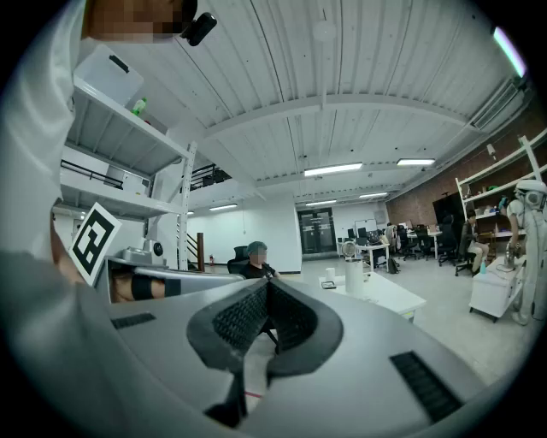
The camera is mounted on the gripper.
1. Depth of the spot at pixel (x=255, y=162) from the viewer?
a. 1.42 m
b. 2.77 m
b
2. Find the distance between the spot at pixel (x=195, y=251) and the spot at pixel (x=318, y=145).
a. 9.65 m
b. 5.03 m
b
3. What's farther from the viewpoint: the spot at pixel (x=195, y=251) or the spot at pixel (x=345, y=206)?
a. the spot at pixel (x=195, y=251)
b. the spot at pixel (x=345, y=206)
b
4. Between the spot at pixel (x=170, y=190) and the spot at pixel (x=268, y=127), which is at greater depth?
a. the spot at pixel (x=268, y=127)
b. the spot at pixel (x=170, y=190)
a
